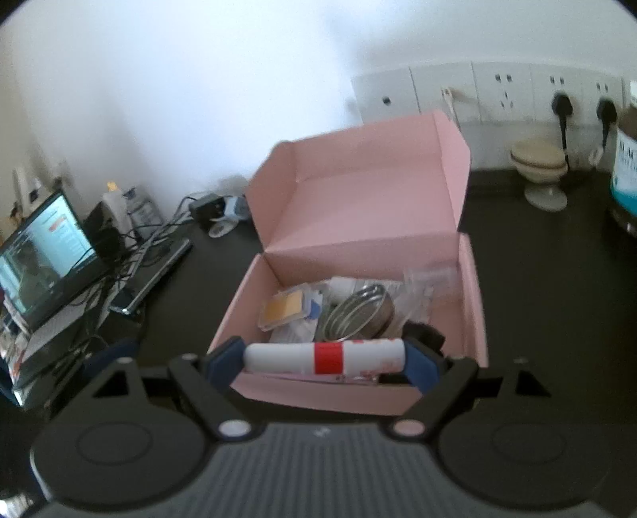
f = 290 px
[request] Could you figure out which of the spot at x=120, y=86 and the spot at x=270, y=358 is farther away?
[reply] spot at x=120, y=86
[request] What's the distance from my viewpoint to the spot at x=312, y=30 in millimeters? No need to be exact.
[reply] 308
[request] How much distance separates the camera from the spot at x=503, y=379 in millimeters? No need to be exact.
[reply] 71
